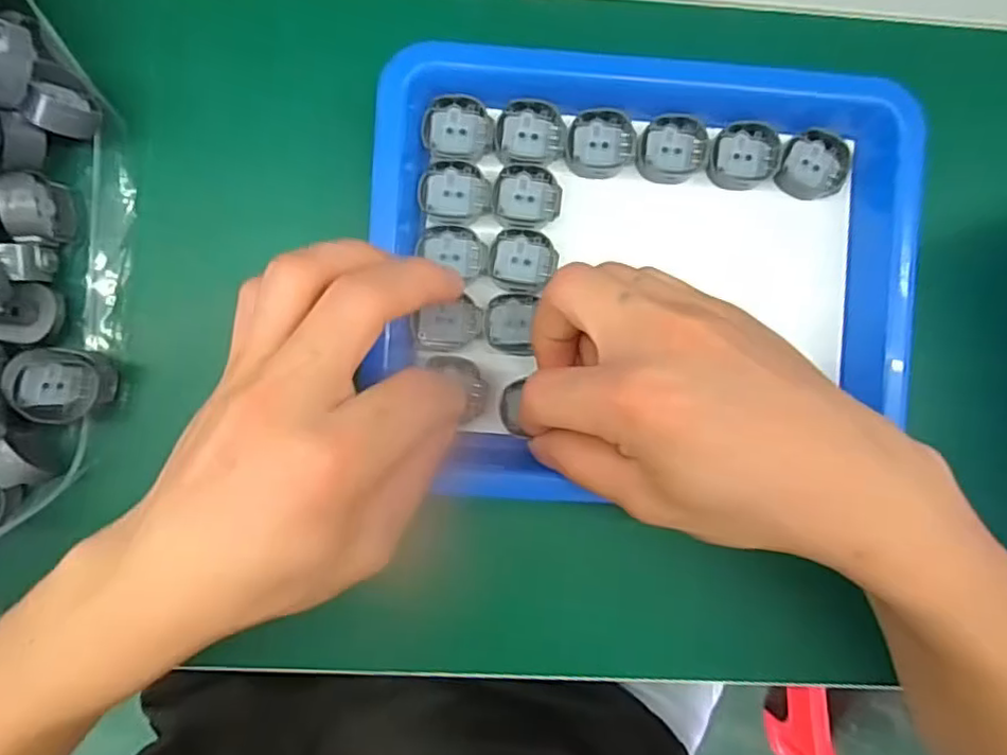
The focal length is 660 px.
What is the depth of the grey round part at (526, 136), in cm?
27.0
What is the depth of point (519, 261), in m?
0.269
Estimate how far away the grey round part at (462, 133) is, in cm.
26.9
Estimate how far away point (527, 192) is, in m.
0.269
